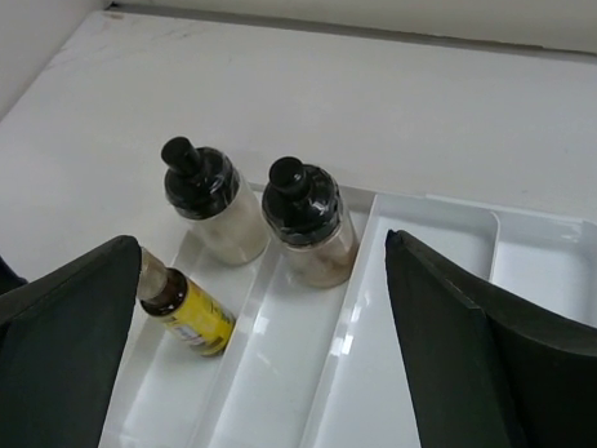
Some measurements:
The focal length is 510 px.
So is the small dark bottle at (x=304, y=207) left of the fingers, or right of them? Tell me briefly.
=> Right, as far as I can tell.
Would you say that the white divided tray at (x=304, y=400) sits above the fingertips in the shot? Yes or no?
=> No.
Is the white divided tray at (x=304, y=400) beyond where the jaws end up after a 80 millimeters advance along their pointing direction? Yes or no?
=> No
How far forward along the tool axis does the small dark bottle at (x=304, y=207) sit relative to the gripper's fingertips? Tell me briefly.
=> Estimated 131 millimeters.
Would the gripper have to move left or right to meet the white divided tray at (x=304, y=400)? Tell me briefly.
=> My answer: right.
